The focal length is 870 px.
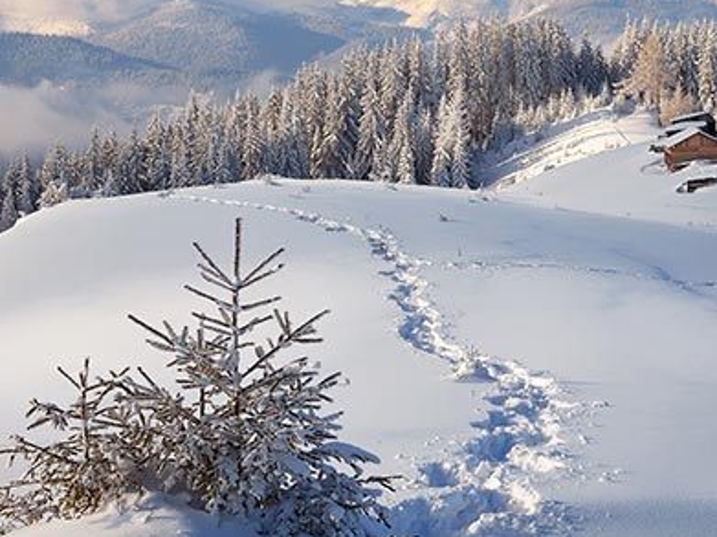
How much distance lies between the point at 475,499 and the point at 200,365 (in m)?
3.32

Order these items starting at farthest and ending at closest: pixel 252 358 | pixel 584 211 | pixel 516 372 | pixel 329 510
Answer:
pixel 584 211 → pixel 252 358 → pixel 516 372 → pixel 329 510

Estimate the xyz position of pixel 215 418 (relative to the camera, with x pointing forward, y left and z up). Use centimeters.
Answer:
(747, 116, -124)

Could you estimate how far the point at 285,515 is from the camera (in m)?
7.45

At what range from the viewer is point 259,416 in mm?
7455

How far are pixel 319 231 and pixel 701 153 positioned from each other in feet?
144

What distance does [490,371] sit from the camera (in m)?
14.6

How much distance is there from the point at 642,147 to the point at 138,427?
2793 inches

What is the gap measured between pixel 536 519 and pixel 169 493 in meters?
3.45

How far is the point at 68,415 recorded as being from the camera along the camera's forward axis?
7.83 m

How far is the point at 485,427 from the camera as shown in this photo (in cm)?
1162

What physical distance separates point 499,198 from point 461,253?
14.6m

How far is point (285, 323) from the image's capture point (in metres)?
7.98

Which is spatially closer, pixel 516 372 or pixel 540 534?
pixel 540 534

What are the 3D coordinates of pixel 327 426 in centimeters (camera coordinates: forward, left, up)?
(755, 25, -134)

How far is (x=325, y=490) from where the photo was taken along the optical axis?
24.4 ft

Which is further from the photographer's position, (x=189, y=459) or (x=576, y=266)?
(x=576, y=266)

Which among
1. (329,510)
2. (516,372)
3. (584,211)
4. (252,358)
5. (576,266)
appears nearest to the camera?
(329,510)

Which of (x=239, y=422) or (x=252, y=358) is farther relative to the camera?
(x=252, y=358)

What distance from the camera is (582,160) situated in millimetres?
72281

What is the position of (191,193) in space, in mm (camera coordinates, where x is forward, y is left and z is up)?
(40171, 7364, 3385)

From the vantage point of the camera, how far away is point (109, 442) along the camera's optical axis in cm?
761

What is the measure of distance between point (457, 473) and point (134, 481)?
3.67m
